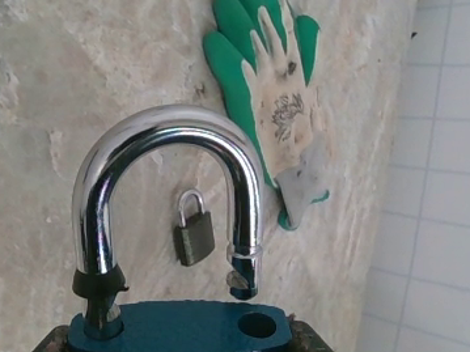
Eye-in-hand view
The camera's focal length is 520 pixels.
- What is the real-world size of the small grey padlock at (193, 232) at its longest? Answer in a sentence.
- The span of the small grey padlock at (193, 232) along its longest direction is 0.051 metres.
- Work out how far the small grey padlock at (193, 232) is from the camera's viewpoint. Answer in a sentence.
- From the viewpoint of this photo, the small grey padlock at (193, 232) is 0.350 metres away.
